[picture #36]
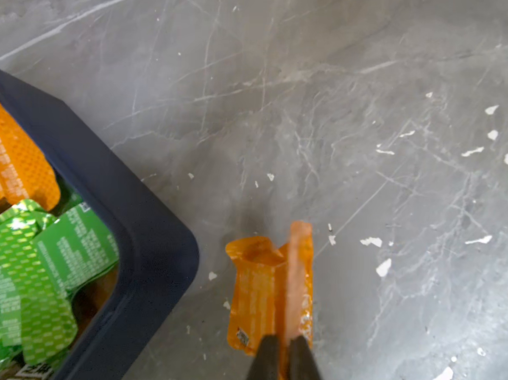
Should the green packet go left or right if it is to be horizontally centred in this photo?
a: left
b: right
b
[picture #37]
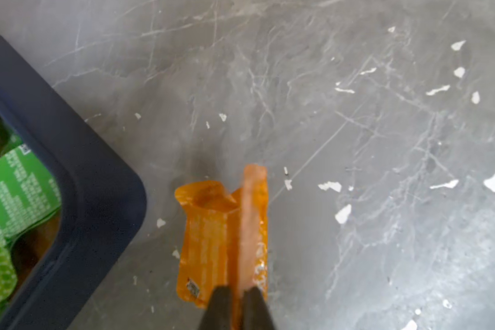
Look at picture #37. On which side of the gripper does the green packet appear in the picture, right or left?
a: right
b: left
b
